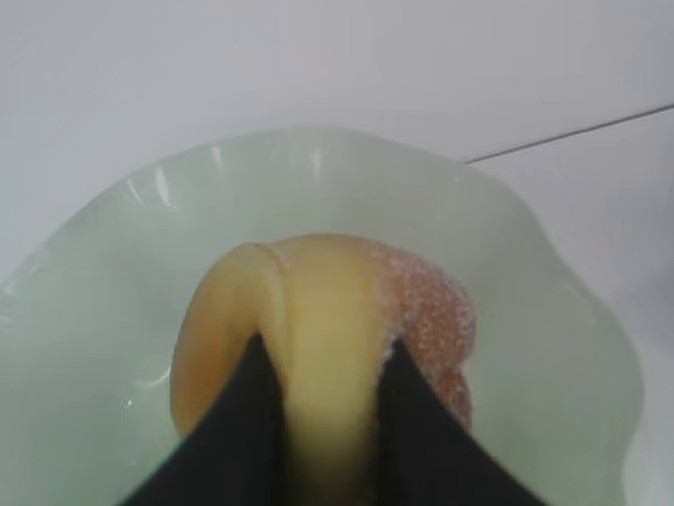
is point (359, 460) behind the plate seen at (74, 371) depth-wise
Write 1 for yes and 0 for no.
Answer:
0
